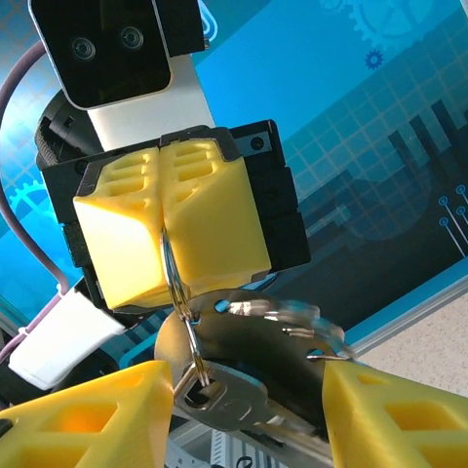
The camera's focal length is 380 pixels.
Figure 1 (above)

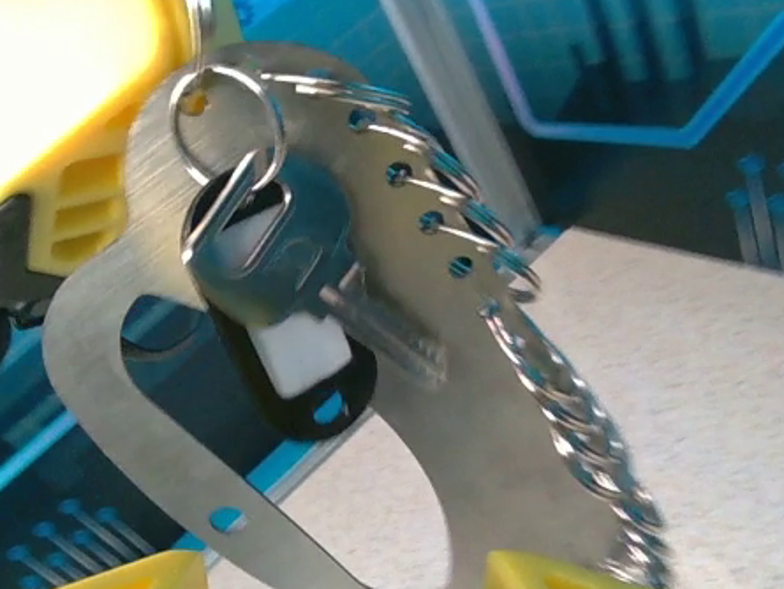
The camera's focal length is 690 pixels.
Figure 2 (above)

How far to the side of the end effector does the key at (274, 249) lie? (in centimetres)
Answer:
Left 1.1 cm
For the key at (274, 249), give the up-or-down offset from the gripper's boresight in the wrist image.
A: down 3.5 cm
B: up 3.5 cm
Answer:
B: up 3.5 cm
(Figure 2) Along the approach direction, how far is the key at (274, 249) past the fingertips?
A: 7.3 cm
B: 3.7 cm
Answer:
B: 3.7 cm
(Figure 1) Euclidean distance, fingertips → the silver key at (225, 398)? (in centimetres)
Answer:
0.9 cm
